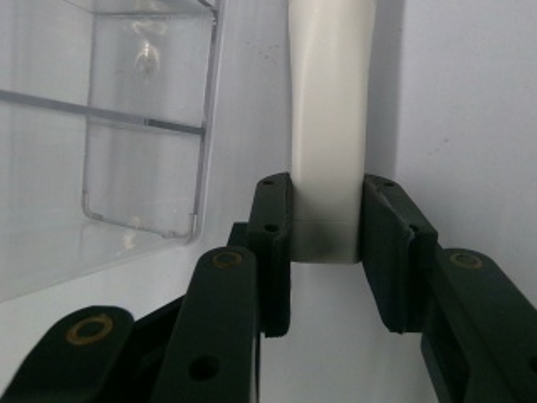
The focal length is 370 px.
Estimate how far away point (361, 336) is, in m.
0.121
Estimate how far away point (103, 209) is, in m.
0.152
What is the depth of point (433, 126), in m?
0.109
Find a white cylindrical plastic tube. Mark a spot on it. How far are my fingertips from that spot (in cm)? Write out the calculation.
Where the fingertips would meet: at (331, 225), depth: about 11.4 cm
White cylindrical plastic tube: at (331, 22), depth: about 8.3 cm
Forward = object depth - fingertip depth = 8.3 - 11.4 = -3.1 cm
Right of the fingertips: about -0.3 cm
Down from the fingertips: about -4.8 cm
Straight-line distance = sqrt(forward^2 + right^2 + down^2) = sqrt((-3.1)^2 + (-0.3)^2 + (-4.8)^2) = 5.7 cm
